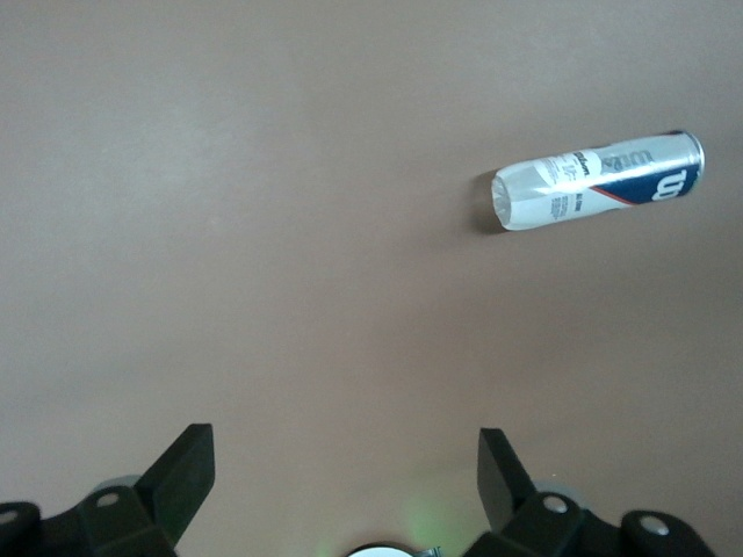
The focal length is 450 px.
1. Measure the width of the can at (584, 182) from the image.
2.7 inches.
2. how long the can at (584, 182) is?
8.8 inches.
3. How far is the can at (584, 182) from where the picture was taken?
18.7 inches.
